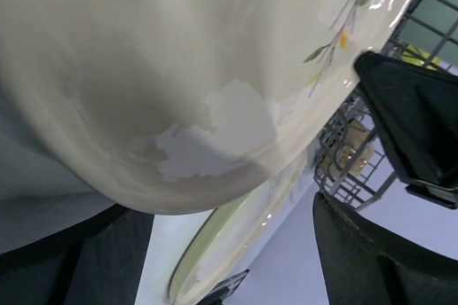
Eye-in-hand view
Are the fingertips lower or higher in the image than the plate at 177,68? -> lower
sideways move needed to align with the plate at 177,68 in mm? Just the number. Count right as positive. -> -15
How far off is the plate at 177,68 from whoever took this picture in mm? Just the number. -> 107
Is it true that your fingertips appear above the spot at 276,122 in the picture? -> no
